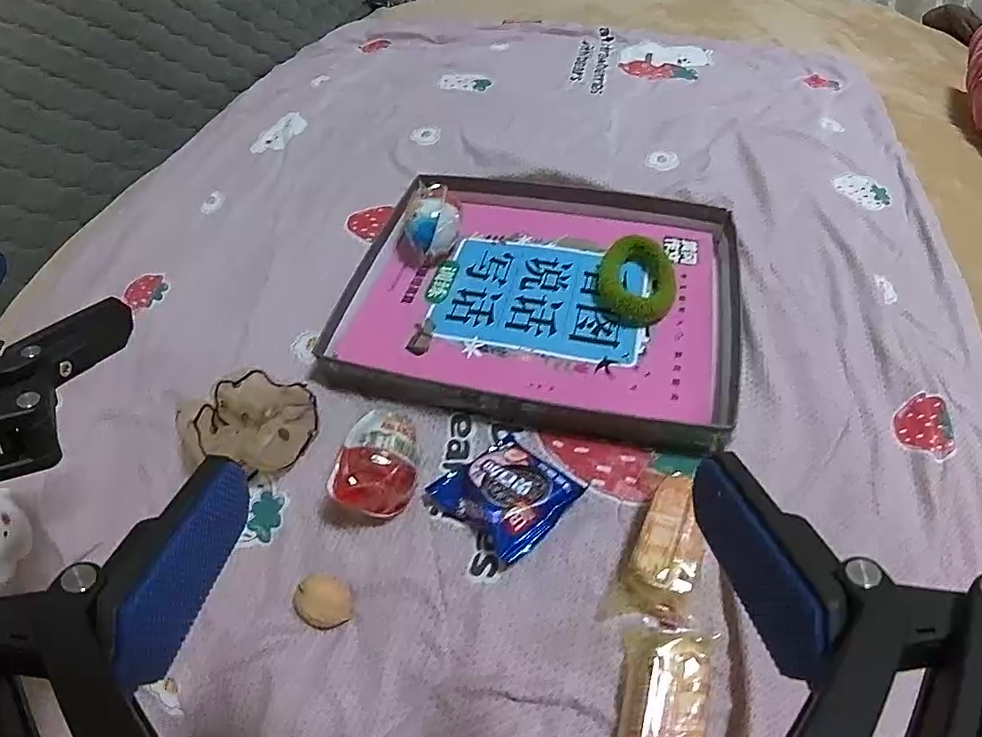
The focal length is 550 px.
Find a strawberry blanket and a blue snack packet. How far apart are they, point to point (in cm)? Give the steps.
Strawberry blanket: at (461, 709), depth ≈ 24.4 cm
Blue snack packet: at (511, 494), depth ≈ 31.9 cm
Offset in the image plane ≈ 11.6 cm
Depth offset = 31.9 − 24.4 = 7.5 cm
Straight-line distance = √(offset in the image plane² + depth offset²) = √(11.6² + 7.5²) = 13.8 cm
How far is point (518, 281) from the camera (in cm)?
45.7
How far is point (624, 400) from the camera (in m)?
0.369
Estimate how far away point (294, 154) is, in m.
0.638
